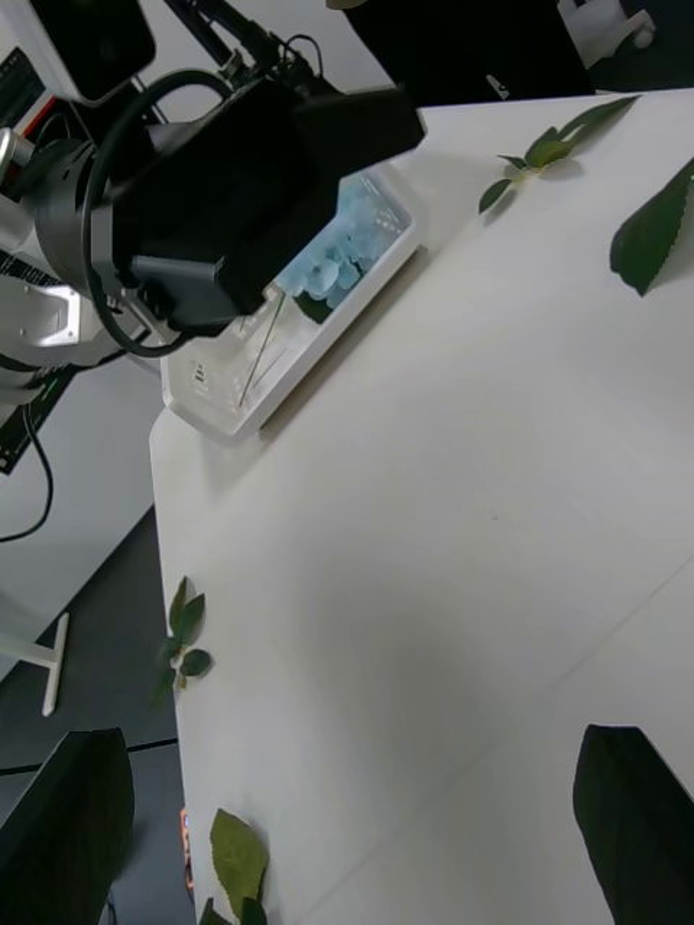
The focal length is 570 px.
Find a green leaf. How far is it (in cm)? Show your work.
Pixel: (239, 859)
Edges: (217, 810), (258, 898)
Apparent size = √((258 - 217)² + (898 - 810)²) = 97 px
Real size ≈ 6.6 cm
Depth = focal length × real size / apparent size = 570 × 6.6 / 97 = 38.8 cm
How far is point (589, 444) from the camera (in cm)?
36.9
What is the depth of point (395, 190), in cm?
60.1
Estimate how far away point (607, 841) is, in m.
0.09
